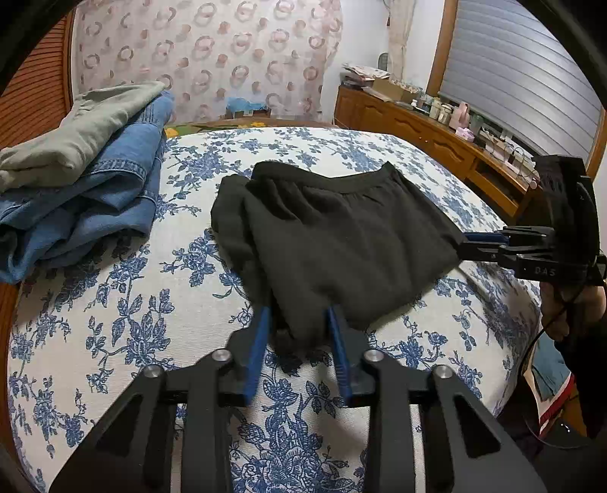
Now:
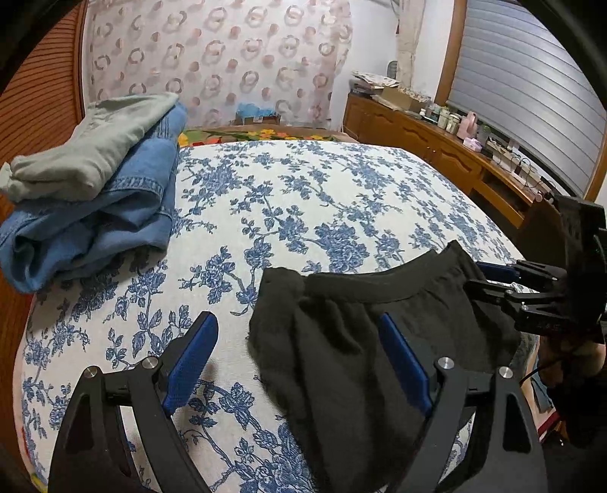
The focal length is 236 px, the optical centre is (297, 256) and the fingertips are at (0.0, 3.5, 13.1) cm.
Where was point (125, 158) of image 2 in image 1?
[108, 142]
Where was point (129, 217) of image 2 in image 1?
[110, 201]
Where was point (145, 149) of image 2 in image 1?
[128, 134]
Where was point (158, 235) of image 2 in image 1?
[140, 219]
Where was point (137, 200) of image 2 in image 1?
[119, 183]
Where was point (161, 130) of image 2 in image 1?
[145, 116]
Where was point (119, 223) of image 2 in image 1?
[101, 207]
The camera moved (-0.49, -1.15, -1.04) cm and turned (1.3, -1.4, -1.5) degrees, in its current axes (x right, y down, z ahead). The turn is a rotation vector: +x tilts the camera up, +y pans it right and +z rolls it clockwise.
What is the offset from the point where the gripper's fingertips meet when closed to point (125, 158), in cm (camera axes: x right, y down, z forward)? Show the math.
Match in image 1: (108, 142)
Lens distortion: too large to triangulate
Depth by eye ≈ 13.9 cm
Right of the camera ≈ -13.8 cm
Down from the camera ≈ -7.9 cm
Offset = (right, down, depth) − fingertips = (-13.8, -7.9, 13.9) − (0.0, 3.5, 13.1) = (-13.8, -11.4, 0.8) cm
Would closing now pinch that exact spot? no
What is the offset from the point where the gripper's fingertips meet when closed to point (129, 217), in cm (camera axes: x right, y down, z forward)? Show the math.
Match in image 1: (110, 201)
Lens distortion: too large to triangulate
Depth by eye ≈ 14.0 cm
Right of the camera ≈ -12.4 cm
Down from the camera ≈ -2.8 cm
Offset = (right, down, depth) − fingertips = (-12.4, -2.8, 14.0) − (0.0, 3.5, 13.1) = (-12.4, -6.3, 0.9) cm
Would closing now pinch that exact spot? no
